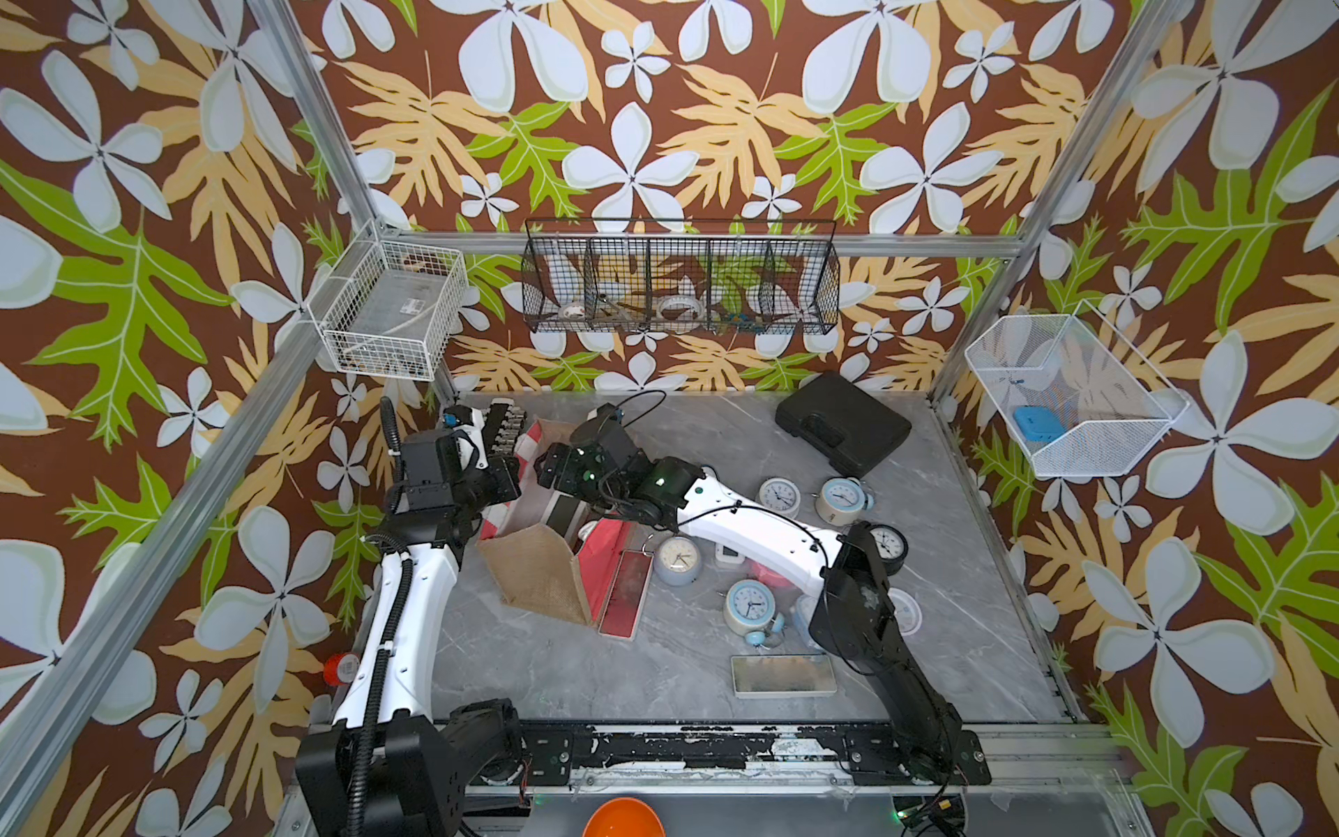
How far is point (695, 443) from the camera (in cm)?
112.9
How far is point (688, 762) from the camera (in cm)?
75.9
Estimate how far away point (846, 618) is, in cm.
50.6
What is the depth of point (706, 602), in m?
0.91
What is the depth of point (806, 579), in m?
0.53
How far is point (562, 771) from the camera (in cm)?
74.3
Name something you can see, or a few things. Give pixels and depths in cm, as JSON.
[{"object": "black plastic tool case", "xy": [853, 429], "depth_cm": 109.1}, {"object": "beige twin-bell alarm clock", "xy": [846, 496], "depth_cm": 100.0}, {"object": "black mounting rail", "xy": [865, 753], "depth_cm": 75.6}]
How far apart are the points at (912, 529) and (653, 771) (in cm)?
64.8
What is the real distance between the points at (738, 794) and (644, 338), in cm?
86.1
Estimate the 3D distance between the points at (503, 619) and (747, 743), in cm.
44.6
